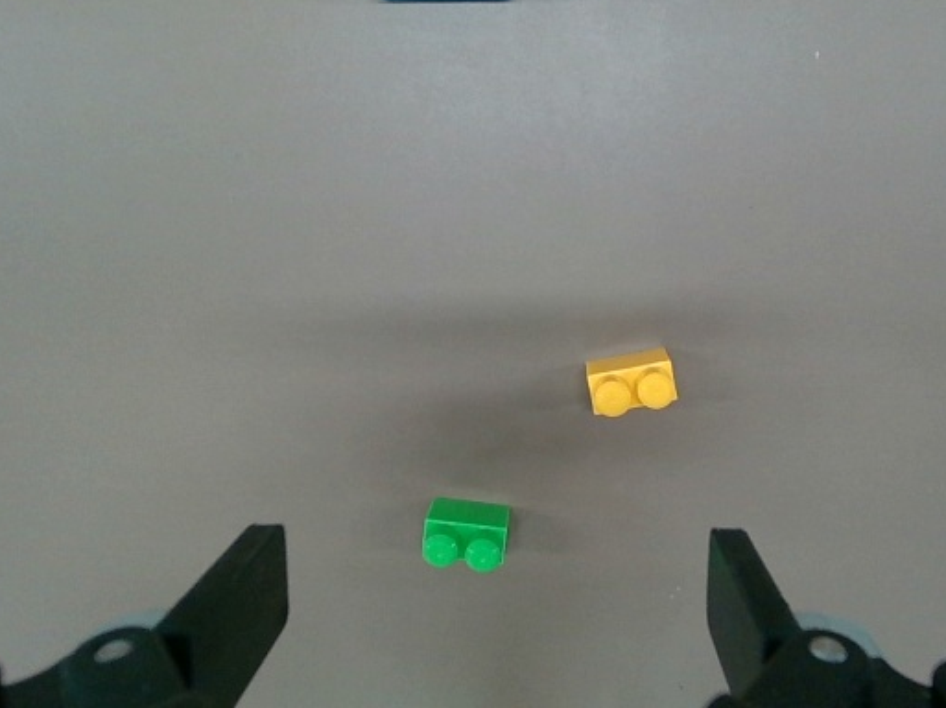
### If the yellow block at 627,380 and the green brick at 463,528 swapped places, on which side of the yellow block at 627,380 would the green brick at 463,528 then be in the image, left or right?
right

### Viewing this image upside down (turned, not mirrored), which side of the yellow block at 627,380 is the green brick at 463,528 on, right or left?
right

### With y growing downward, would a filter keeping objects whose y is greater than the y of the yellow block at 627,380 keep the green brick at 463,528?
yes

